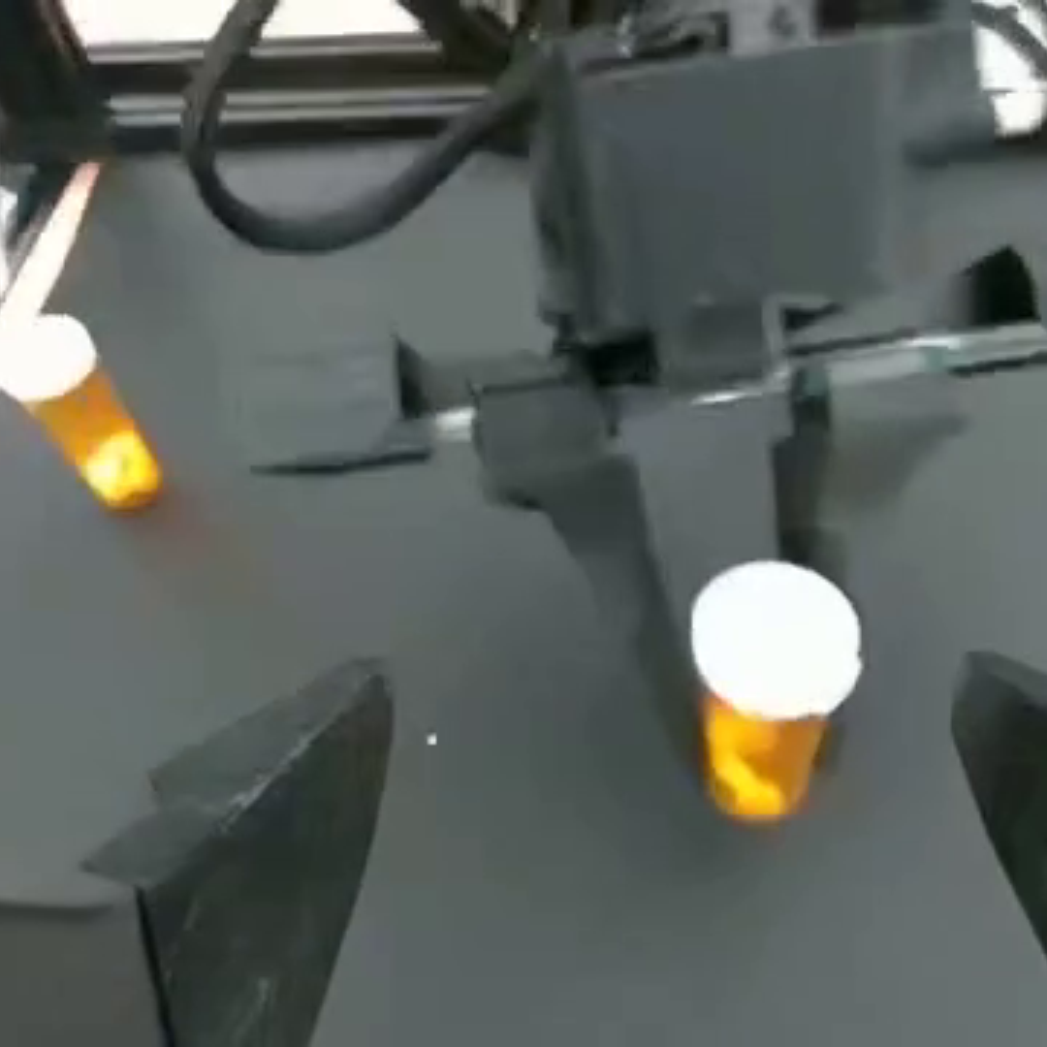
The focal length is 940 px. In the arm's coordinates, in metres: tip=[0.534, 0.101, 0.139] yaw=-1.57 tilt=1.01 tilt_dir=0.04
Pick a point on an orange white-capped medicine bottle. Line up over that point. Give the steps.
Orange white-capped medicine bottle: pixel (772, 615)
Going straight down, the gripper lands at: (660, 967)
Gap right in the picture ~ 0.020 m
Gap up in the picture ~ 0.032 m
Picture right, in the arm's axes = (cos(yaw), sin(yaw)) = (cos(-1.57), sin(-1.57)) = (0.001, -1.000)
Picture up, in the arm's axes = (-sin(yaw), cos(yaw)) = (1.000, 0.001)
Move = gap right * picture right + gap up * picture up = 0.020 * (0.001, -1.000) + 0.032 * (1.000, 0.001) = (0.032, -0.020) m
Goal = tip + move = (0.534, 0.101) + (0.032, -0.020) = (0.566, 0.081) m
Length of the move = sqrt(0.032**2 + (-0.020)**2) = 0.038 m
Lined up to begin with (within 0.02 m)? 0.038 >= 0.02, so no
